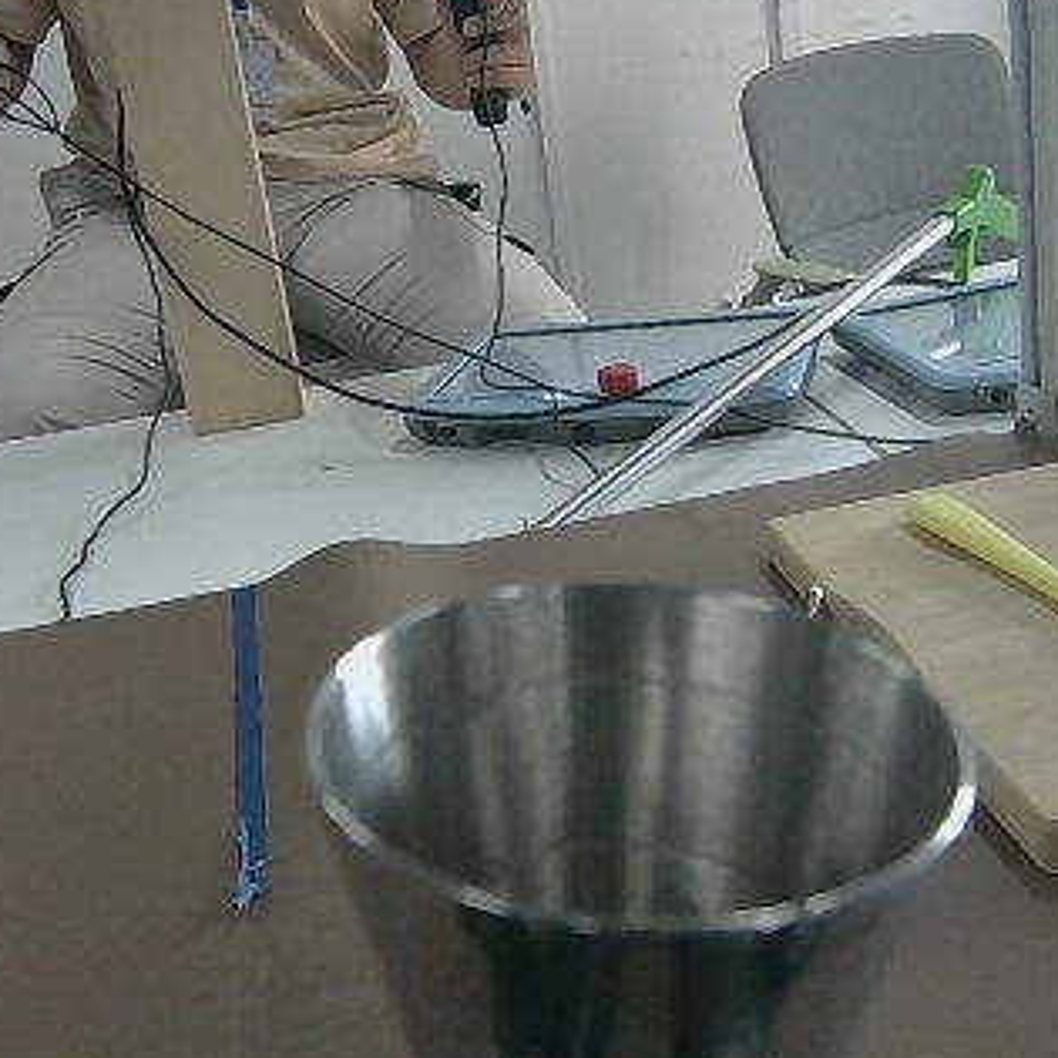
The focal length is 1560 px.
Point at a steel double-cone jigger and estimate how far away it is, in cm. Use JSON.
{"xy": [616, 928], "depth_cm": 17.1}
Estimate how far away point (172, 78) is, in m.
1.210
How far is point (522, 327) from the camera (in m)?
1.330
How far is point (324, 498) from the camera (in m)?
1.097
